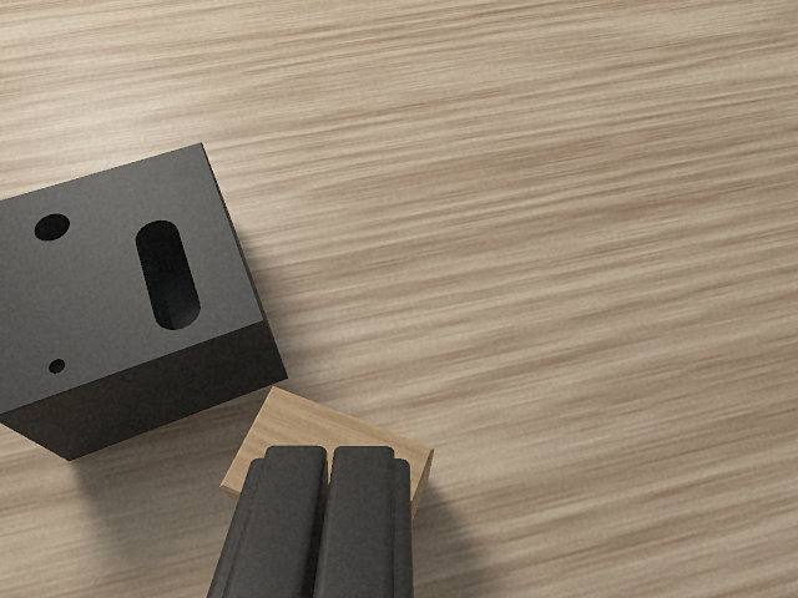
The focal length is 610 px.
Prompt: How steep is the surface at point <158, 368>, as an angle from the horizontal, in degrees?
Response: 90°

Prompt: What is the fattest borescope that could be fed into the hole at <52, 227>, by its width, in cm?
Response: 1.0 cm

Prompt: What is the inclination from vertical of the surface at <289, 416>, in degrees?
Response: 90°

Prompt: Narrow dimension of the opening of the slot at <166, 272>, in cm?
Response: 1.3 cm

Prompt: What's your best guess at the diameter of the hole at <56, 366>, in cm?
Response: 0.4 cm

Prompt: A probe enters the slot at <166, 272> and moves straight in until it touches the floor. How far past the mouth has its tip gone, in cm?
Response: 2.3 cm

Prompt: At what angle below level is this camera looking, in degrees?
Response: 60°

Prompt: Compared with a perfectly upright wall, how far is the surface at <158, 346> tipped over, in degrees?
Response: 90°

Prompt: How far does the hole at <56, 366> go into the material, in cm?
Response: 0.3 cm

